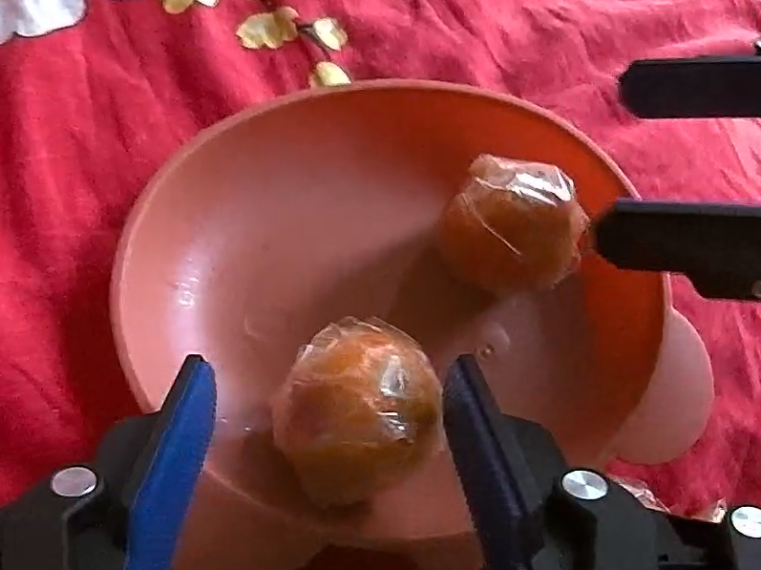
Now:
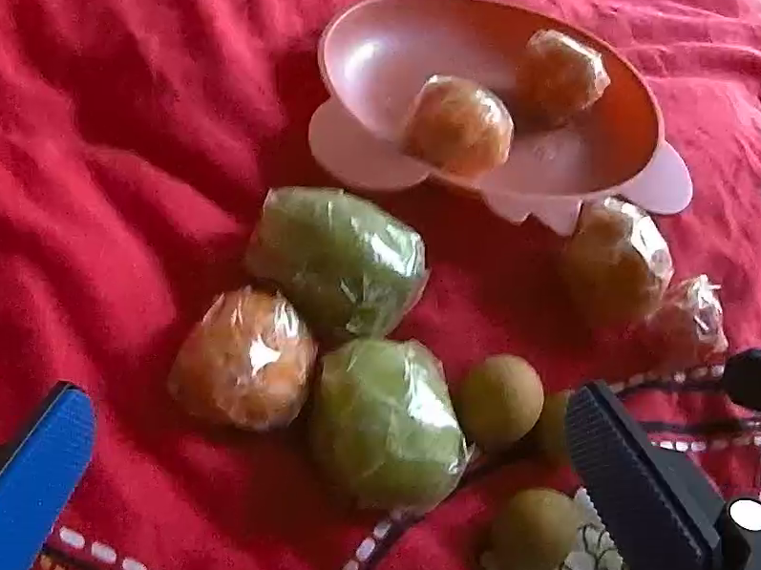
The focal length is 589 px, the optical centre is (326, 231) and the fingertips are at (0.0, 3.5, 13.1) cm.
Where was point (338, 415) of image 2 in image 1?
out of view
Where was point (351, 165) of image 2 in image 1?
[210, 563]
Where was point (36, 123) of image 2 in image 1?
out of view
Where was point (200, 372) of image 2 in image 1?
out of view
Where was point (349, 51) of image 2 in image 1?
[169, 269]
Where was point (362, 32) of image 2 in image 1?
[185, 220]
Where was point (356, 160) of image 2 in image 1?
[216, 553]
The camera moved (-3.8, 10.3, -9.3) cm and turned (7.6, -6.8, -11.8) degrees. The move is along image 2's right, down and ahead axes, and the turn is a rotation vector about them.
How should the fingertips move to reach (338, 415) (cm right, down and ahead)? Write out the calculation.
Match in image 1: out of view, so can't triangulate
Depth by eye ≈ 14.7 cm
Right of the camera ≈ 0.3 cm
Down from the camera ≈ 4.8 cm
Offset = (right, down, depth) - fingertips = (0.3, 4.8, 14.7) - (0.0, 3.5, 13.1) = (0.3, 1.3, 1.6) cm
Between the fingers? maybe
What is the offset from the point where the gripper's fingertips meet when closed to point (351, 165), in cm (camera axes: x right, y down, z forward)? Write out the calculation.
Match in image 1: (210, 563)
Lens distortion: large, but it mostly cancels out here
With the camera's turn undone = (210, 563) rotated by (-7.6, 6.8, 11.8) degrees = (197, 638)
Parallax in y = 638 - 165 = 473 px
Pixels from centre = 638 - 231 = 407 px
Depth = (focal length * move down - pixels from centre * move ahead) / parallax = (589 * 10.3 - 407 * (-9.3)) / 473 = (6066.7 - (-3785.1)) / 473 = 9851.8 / 473 = 20.8 cm
Right of the camera = (x - centre x) * depth / focal length = (351 - 326) * 20.8 / 589 = 0.9 cm
Down from the camera = (y - centre y) * depth / focal length = (165 - 231) * 20.8 / 589 = -2.3 cm
Offset = (right, down, depth) - fingertips = (0.9, -2.3, 20.8) - (0.0, 3.5, 13.1) = (0.9, -5.8, 7.7) cm
Between the fingers? no
